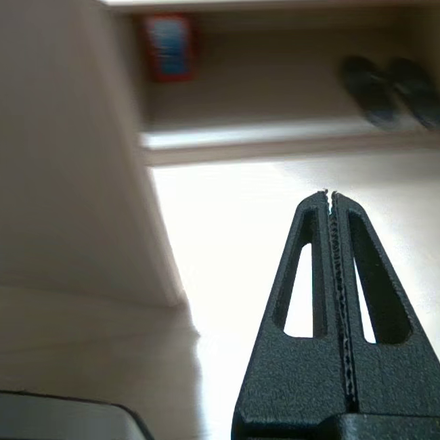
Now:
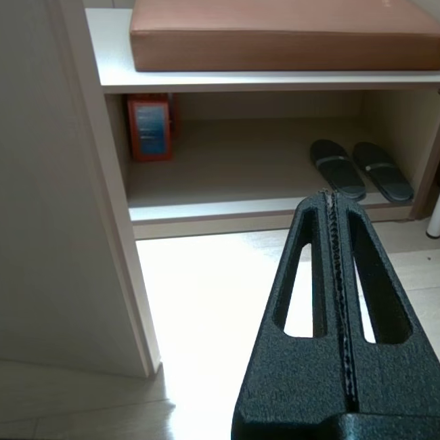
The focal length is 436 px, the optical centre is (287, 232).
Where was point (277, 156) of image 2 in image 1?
[304, 74]
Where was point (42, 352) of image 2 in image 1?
[72, 283]
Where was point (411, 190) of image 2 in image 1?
out of view
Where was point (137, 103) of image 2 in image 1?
[154, 19]
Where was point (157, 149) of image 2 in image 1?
[177, 69]
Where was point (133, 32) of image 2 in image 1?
out of view
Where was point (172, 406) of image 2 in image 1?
[198, 334]
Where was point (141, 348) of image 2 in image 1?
[164, 284]
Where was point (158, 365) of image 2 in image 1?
[182, 297]
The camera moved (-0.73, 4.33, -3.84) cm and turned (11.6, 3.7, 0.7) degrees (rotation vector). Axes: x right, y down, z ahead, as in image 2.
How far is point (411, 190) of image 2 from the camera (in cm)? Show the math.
Match in image 1: out of view, so can't triangulate
Estimated depth ≈ 123.2 cm
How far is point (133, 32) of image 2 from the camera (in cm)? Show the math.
Match in image 1: out of view, so can't triangulate
Estimated depth ≈ 84.2 cm
